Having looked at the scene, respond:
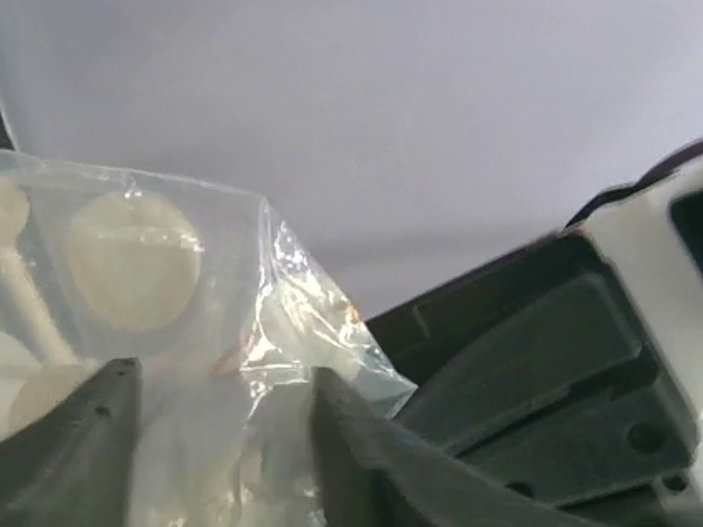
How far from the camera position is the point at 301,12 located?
24.46 inches

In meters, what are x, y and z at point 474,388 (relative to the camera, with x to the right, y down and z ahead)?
(0.029, 0.030, 0.181)

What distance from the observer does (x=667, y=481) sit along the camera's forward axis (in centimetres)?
19.1

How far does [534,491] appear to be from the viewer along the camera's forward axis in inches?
7.09

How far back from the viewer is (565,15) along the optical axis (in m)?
0.618

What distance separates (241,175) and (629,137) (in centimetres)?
33.7

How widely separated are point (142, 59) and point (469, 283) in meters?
0.529

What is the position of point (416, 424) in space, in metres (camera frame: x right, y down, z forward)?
(0.015, 0.039, 0.177)

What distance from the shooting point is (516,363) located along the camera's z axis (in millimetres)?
182

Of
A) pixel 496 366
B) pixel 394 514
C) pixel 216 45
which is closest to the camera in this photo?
pixel 394 514

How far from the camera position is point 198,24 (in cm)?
62.7

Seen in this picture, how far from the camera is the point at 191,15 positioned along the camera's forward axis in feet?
2.051

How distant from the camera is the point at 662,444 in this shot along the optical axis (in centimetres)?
18.1

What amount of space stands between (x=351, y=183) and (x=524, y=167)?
0.151 meters

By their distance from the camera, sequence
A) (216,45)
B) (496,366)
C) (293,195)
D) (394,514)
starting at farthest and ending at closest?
(293,195) → (216,45) → (496,366) → (394,514)

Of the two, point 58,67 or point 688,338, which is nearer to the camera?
point 688,338

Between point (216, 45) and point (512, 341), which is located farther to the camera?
point (216, 45)

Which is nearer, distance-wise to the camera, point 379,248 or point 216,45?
point 216,45

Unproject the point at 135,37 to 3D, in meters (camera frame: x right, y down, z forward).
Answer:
(-0.195, -0.205, 0.634)

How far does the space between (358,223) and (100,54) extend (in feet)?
0.944

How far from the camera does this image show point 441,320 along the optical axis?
20.2 cm
